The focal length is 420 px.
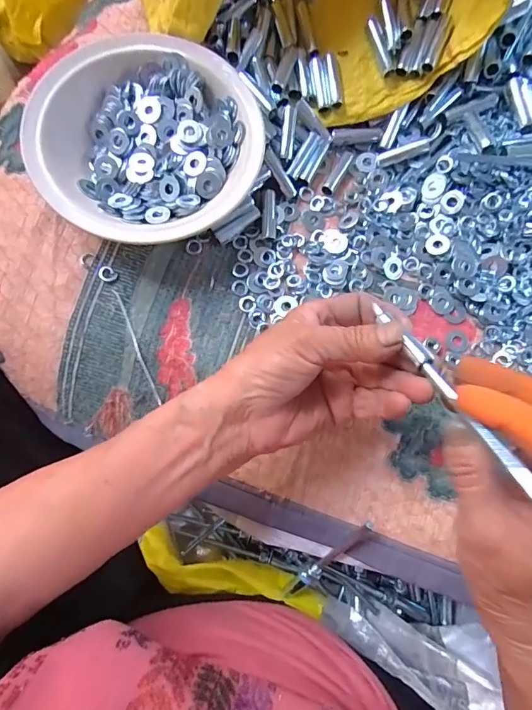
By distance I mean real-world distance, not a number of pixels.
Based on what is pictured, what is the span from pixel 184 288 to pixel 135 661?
246mm

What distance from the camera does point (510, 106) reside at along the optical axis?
0.34 meters

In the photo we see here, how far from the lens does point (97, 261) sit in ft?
1.09

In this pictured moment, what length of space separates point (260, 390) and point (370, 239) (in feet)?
0.61

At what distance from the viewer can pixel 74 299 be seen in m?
0.33

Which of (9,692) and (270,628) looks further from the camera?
(270,628)

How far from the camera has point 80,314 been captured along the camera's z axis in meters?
0.33

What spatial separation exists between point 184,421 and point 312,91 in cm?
29.9

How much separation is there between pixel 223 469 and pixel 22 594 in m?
0.14

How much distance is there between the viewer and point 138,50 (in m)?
0.32

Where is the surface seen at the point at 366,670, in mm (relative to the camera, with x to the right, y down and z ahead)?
(77, 241, 319)

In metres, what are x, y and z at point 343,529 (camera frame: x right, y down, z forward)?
(0.060, 0.135, 0.324)

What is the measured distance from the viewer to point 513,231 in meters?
0.34

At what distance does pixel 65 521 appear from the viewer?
0.24m

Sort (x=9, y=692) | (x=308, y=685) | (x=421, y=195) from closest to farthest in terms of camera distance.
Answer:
(x=9, y=692) < (x=308, y=685) < (x=421, y=195)

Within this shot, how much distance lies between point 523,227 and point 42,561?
0.42 metres

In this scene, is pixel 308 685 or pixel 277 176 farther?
pixel 277 176

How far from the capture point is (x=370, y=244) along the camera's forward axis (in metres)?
0.35

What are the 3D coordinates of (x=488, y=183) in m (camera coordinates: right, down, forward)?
(0.178, -0.137, 0.336)

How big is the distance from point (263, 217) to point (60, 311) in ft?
0.58

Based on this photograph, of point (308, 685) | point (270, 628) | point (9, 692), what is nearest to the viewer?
point (9, 692)

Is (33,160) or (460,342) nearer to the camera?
(33,160)

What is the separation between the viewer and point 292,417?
248 millimetres
